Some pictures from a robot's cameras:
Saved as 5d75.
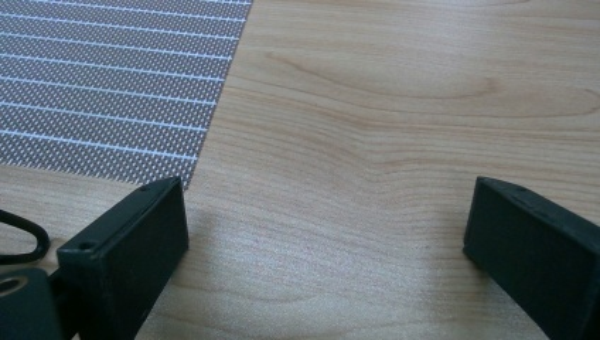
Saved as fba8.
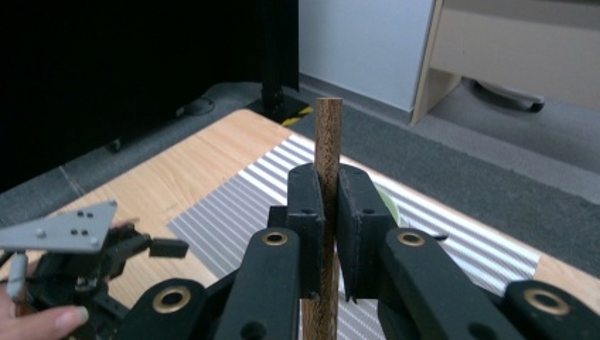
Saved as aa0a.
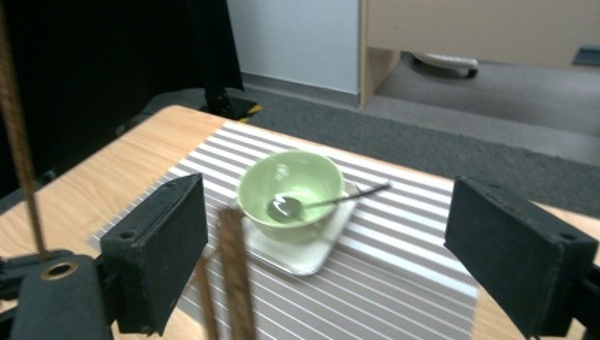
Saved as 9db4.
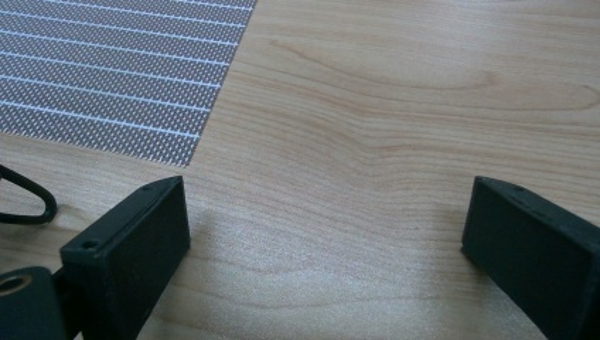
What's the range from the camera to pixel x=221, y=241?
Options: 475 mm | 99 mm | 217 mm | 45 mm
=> 99 mm
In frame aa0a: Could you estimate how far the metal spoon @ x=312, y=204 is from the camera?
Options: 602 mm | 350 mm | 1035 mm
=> 350 mm
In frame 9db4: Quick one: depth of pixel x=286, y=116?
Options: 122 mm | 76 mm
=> 122 mm
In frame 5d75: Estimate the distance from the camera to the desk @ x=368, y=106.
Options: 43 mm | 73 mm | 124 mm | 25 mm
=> 124 mm
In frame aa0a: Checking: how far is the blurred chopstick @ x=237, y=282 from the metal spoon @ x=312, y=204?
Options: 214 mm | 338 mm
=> 214 mm
